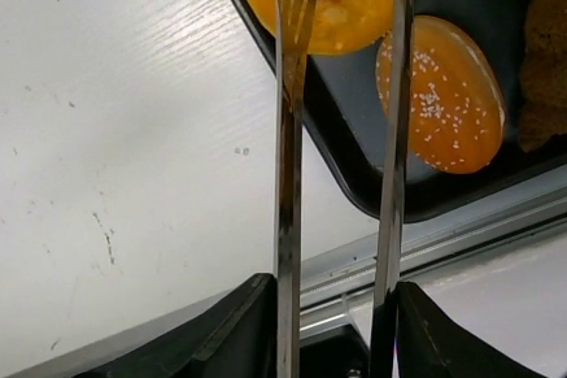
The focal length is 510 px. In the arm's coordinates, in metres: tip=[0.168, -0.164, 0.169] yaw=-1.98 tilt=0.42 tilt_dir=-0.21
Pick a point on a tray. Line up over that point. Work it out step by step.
Tray: at (345, 122)
Spot straight below the gripper: (369, 133)
Offset right in the image: about -0.014 m
Offset up in the image: about 0.006 m
Image right, in the arm's axes = (cos(yaw), sin(yaw)) = (cos(-1.98), sin(-1.98)) = (-0.398, -0.917)
Image up, in the arm's axes = (-sin(yaw), cos(yaw)) = (0.917, -0.398)
Move = offset right * image right + offset up * image up = -0.014 * (-0.398, -0.917) + 0.006 * (0.917, -0.398) = (0.011, 0.010) m
Target = tip + move = (0.168, -0.164) + (0.011, 0.010) = (0.179, -0.154) m
Length of the move = sqrt(0.011^2 + 0.010^2) = 0.015 m
Lined up before moving (within 0.02 m)? 0.015 < 0.02, so yes
